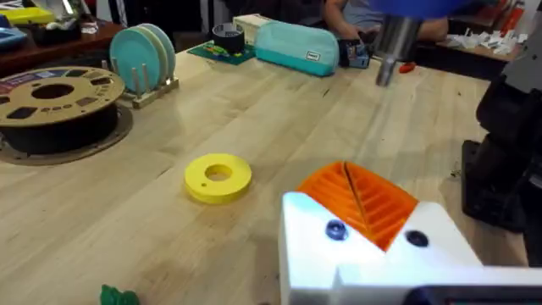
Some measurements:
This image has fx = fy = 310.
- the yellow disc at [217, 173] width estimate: 8.6 centimeters
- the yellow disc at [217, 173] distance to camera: 43.2 centimeters
